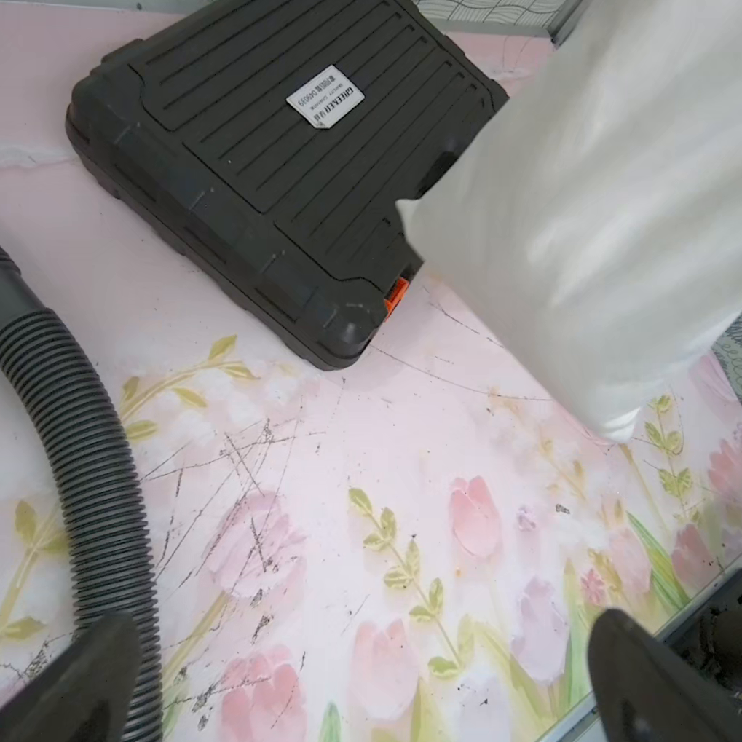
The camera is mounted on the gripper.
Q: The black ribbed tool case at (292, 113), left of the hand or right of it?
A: left
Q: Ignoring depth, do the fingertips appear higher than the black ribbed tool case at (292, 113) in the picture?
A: no
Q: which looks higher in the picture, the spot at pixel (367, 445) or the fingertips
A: the spot at pixel (367, 445)
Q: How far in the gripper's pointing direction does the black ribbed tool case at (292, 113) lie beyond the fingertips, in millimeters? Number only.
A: 392
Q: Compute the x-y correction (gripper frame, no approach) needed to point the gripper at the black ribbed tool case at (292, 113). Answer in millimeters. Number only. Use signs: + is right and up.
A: (-59, 76)
